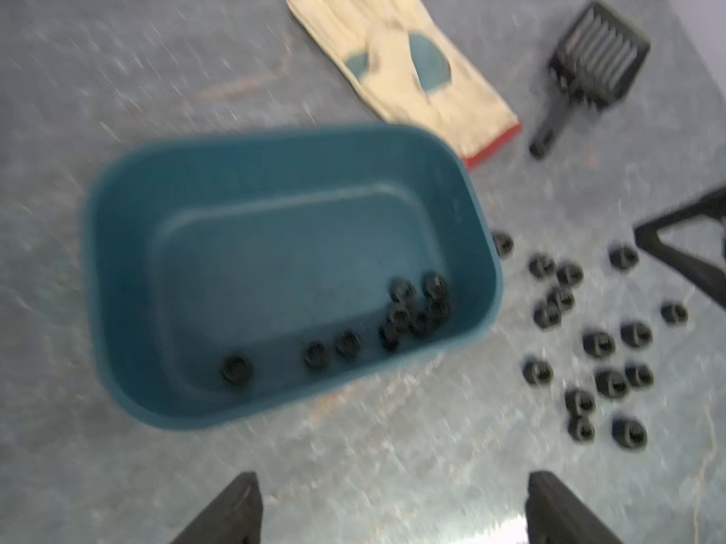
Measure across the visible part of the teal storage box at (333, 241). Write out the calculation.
Physical size ≈ 24.4 cm
Opposite edges: (90, 310), (477, 201)
Apparent size = √((477 - 90)² + (310 - 201)²) = 402 px
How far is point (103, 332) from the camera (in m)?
0.176
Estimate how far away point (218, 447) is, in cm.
23.2
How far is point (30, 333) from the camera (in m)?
0.223
